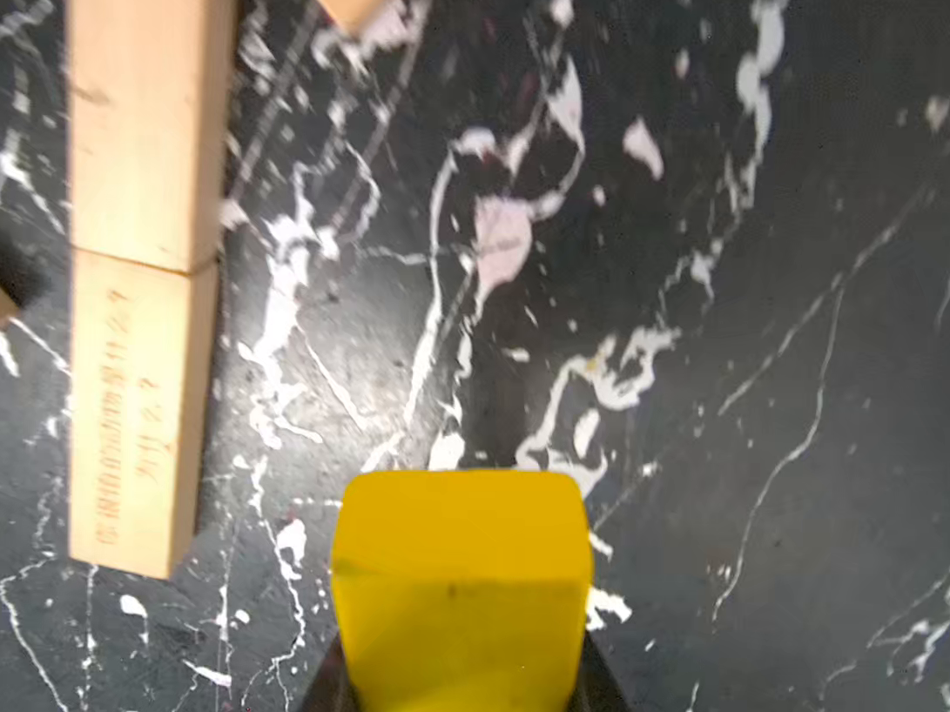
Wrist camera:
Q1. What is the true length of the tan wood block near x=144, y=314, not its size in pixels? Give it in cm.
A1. Around 7.3cm long.

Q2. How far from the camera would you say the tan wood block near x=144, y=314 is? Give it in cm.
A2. The tan wood block near x=144, y=314 sits about 12.5cm away.

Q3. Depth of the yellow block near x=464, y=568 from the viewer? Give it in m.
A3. The depth is 0.068m.

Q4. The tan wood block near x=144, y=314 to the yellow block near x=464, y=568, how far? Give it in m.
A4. Best guess: 0.094m.

